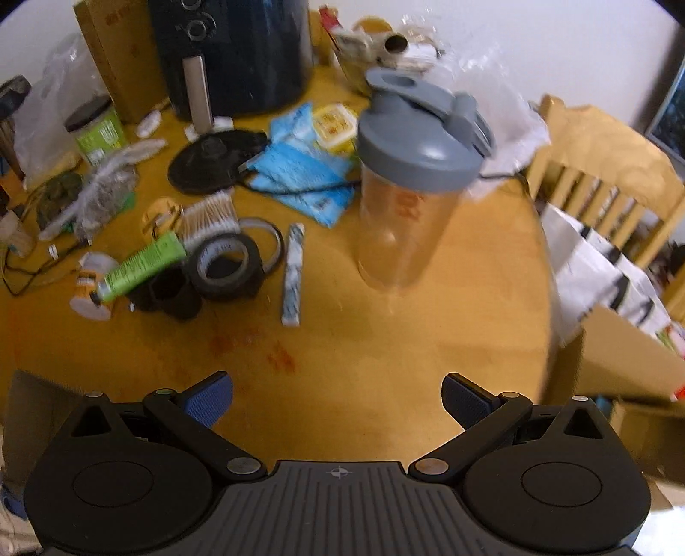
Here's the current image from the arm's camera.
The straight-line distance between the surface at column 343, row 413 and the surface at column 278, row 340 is 0.09 m.
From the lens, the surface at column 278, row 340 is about 0.30 m away.
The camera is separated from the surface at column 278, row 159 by 0.36 m.
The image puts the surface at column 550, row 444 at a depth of 0.06 m.
